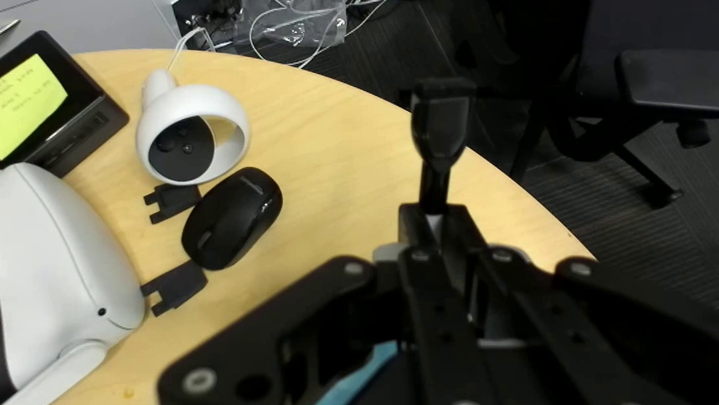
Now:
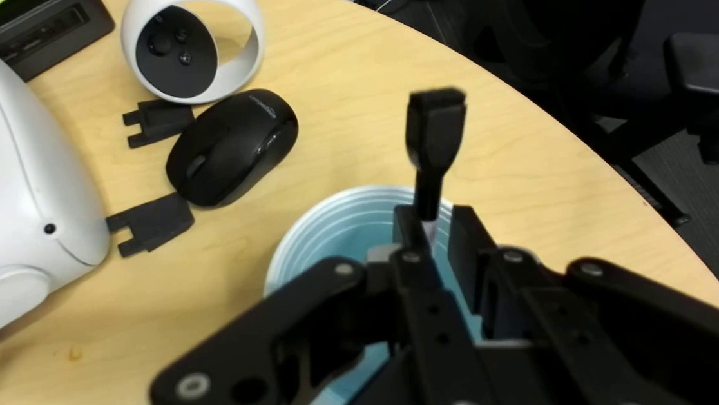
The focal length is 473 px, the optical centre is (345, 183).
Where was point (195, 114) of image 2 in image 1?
[201, 191]
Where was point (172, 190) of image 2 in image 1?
[188, 258]
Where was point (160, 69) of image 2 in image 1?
[168, 161]
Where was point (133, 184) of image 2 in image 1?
[158, 253]
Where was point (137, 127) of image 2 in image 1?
[156, 205]
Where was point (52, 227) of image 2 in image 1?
[103, 311]
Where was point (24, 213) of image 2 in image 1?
[82, 303]
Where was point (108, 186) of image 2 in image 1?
[139, 257]
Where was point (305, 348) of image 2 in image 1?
on the gripper
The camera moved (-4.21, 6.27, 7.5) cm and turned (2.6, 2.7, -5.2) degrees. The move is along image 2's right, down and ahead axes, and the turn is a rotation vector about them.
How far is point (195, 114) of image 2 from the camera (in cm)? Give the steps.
Same point in image 1: (201, 191)
Lens distortion: small
Without the rotation = (201, 191) rotated by (-2.6, -2.7, 5.2) degrees = (175, 198)
Parallax in y = 198 − 114 = 84 px
Pixels from centre = 198 − 183 = 15 px
Depth = (focal length × move down − pixels from centre × move ahead) ÷ parallax = (473 × 6.27 − 15 × 7.5) ÷ 84 = (2965.71 − 112.5) ÷ 84 = 2853.21 ÷ 84 = 34.0 cm
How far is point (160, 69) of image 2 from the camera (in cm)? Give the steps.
Same point in image 1: (168, 161)
Lens distortion: small
Without the rotation = (168, 161) rotated by (-2.6, -2.7, 5.2) degrees = (144, 165)
Parallax in y = 165 − 69 = 96 px
Pixels from centre = 165 − 183 = -18 px
Depth = (focal length × move down − pixels from centre × move ahead) ÷ parallax = (473 × 6.27 − (-18) × 7.5) ÷ 96 = (2965.71 − (-135)) ÷ 96 = 3100.71 ÷ 96 = 32.3 cm
